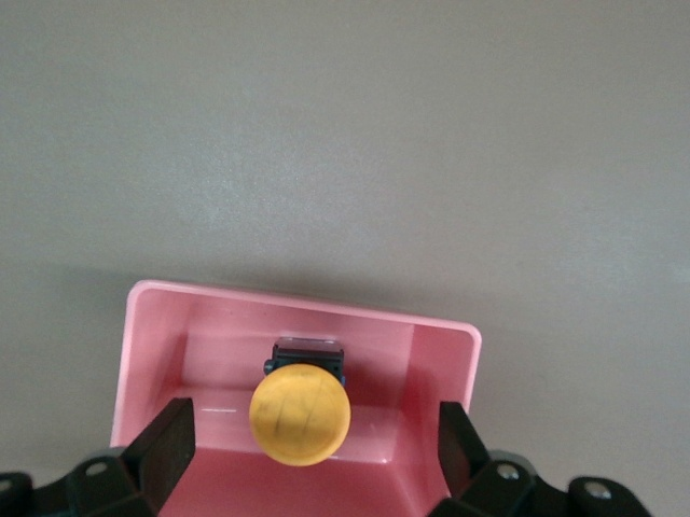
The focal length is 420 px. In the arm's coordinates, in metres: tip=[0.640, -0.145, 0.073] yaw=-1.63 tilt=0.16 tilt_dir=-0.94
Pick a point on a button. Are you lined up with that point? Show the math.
Button: pixel (301, 413)
Spot straight below the gripper: (320, 411)
Gap right in the picture ≈ -0.008 m
Gap up in the picture ≈ 0.004 m
Picture right, in the arm's axes = (cos(yaw), sin(yaw)) = (cos(-1.63), sin(-1.63)) = (-0.059, -0.998)
Picture up, in the arm's axes = (-sin(yaw), cos(yaw)) = (0.998, -0.059)
Move = gap right × picture right + gap up × picture up = -0.008 × (-0.059, -0.998) + 0.004 × (0.998, -0.059) = (0.004, 0.008) m
New position = tip + move = (0.640, -0.145) + (0.004, 0.008) = (0.644, -0.137) m
Distance to move = √(0.004² + 0.008²) = 0.009 m
Lined up (within 0.02 m)? 0.009 < 0.02, so yes
